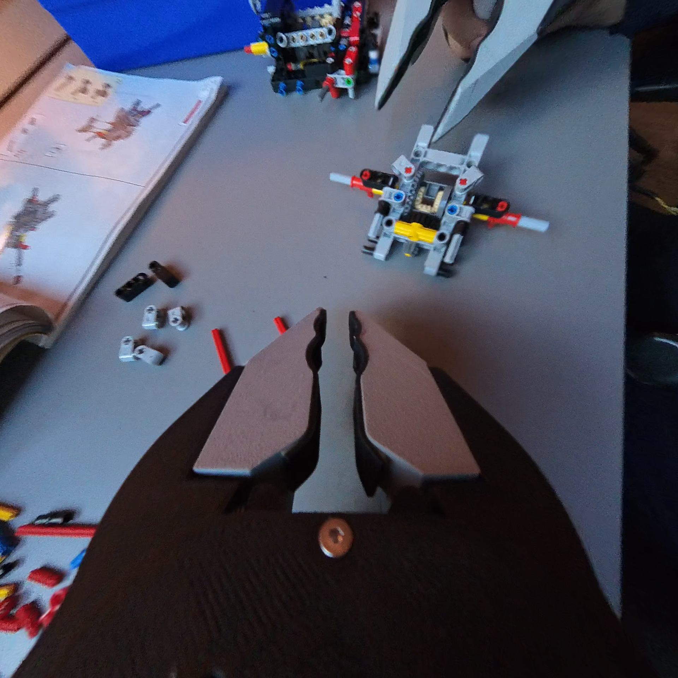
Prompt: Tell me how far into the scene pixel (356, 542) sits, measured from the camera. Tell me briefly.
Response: The camera's distance to pixel (356, 542) comes out to 49 mm.

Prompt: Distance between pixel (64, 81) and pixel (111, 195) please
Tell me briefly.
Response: distance from pixel (64, 81) to pixel (111, 195) is roughly 193 mm

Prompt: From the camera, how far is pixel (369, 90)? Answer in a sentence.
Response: From the viewpoint of this photo, pixel (369, 90) is 247 mm away.

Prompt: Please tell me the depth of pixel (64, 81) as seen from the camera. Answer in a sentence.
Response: From where the picture was taken, pixel (64, 81) is about 295 mm away.

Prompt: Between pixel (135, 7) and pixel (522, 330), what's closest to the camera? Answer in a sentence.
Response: Between pixel (522, 330) and pixel (135, 7), the nearer to the camera turns out to be pixel (522, 330).

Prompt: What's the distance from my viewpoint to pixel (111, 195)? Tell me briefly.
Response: Pixel (111, 195) appears at a camera distance of 230 mm.

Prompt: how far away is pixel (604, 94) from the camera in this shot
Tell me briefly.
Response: The camera's distance to pixel (604, 94) comes out to 214 mm.

